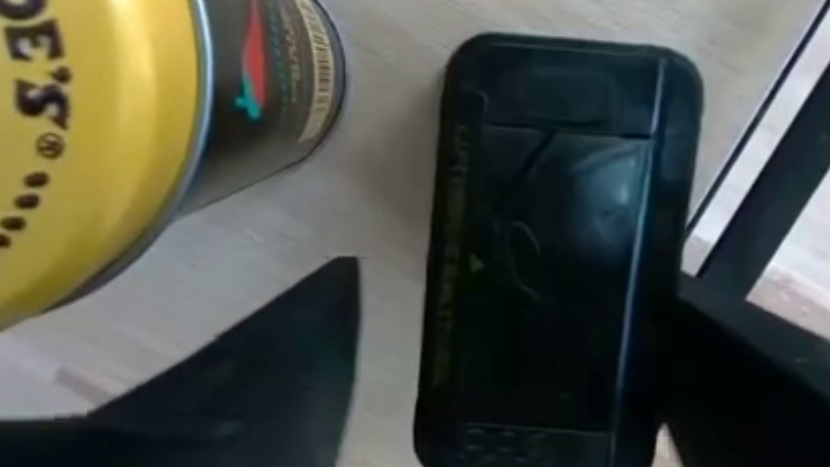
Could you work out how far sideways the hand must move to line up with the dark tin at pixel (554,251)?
4 millimeters right.
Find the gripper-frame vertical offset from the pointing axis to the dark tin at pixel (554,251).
16 millimeters up.
